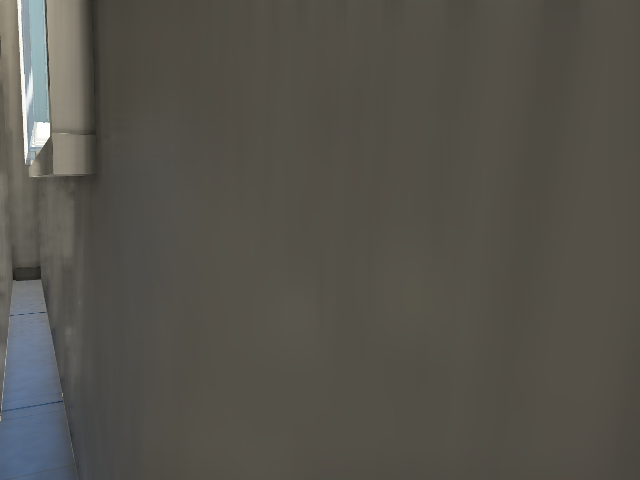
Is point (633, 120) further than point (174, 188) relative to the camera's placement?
No

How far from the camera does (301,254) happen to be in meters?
0.222

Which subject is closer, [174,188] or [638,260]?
[638,260]

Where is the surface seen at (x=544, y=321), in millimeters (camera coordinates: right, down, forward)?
(50, 18, 119)

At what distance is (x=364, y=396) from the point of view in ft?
0.604

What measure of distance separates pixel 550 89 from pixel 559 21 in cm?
1.4

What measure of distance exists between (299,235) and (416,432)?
3.70 inches

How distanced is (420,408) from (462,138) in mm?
79

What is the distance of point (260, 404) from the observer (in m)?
0.269

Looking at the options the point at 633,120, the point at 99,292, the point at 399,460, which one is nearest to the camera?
the point at 633,120

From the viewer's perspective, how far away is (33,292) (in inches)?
150.57

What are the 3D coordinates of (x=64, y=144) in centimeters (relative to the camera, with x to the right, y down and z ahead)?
(-37.5, -14.0, 78.5)

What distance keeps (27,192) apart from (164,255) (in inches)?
173.80

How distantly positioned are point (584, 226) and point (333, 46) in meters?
0.118

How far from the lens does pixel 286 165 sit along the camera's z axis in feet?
0.757

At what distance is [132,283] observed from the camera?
22.86 inches

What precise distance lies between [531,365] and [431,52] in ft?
0.282

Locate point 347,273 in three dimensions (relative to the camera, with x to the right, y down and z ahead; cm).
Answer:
(1.0, 1.2, 19.0)

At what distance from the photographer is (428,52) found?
0.148 meters

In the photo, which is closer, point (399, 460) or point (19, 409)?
point (399, 460)

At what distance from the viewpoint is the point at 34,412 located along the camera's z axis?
6.131ft

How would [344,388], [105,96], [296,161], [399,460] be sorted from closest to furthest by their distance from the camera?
[399,460] → [344,388] → [296,161] → [105,96]

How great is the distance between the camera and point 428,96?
0.489 ft
